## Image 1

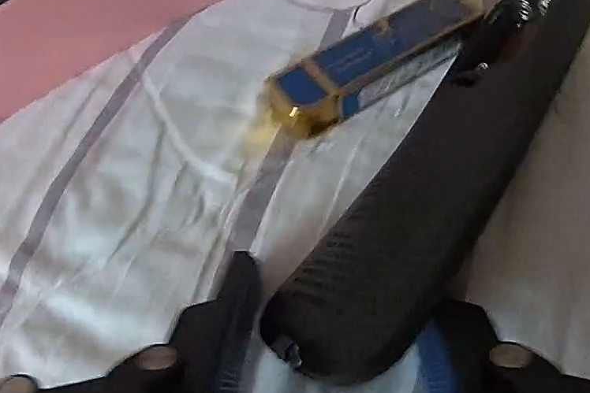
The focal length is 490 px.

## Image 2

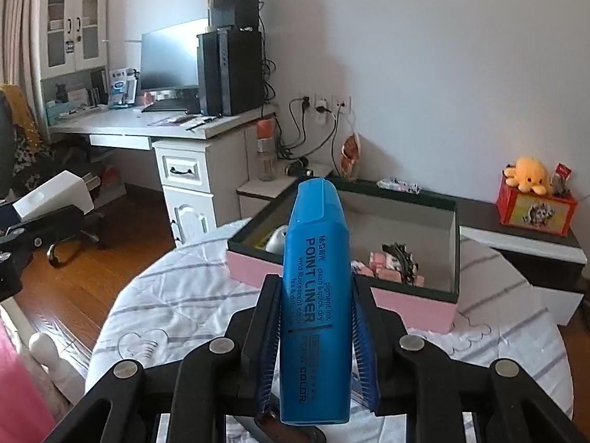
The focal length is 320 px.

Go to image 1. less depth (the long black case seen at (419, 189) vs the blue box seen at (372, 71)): the long black case
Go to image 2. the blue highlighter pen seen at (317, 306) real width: 0.022 m
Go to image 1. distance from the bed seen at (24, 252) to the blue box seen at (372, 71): 0.125 m
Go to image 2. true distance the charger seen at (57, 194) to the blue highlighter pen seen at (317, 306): 0.168 m
